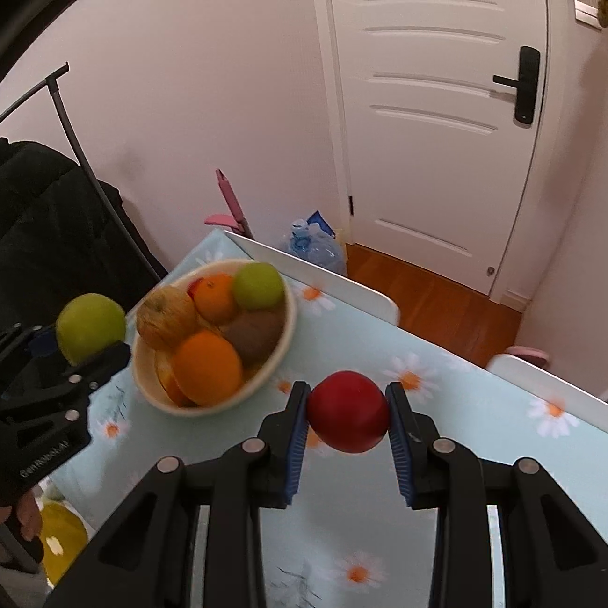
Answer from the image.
Which side edge of the image is the bowl located at [143, 355] close to, left or right?
=> Left
Where would you grab the bowl located at [143, 355], its left or right side, to pull it out toward the nearest side edge of the image?
=> Left
